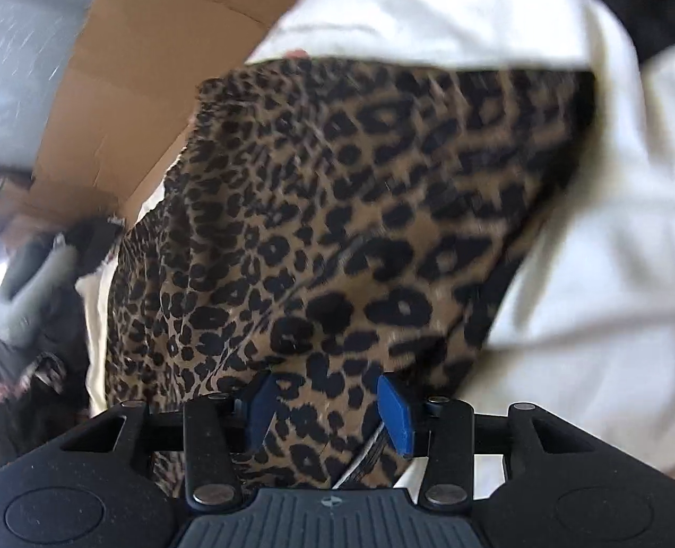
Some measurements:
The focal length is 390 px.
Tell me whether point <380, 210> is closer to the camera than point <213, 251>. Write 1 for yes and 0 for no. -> 1
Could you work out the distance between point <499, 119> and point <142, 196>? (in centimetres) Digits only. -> 64.0
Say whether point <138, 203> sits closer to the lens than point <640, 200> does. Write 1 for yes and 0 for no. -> 0
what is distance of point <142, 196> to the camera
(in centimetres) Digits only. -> 63.6
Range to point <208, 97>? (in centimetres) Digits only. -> 36.1
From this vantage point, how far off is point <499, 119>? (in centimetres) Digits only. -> 15.6
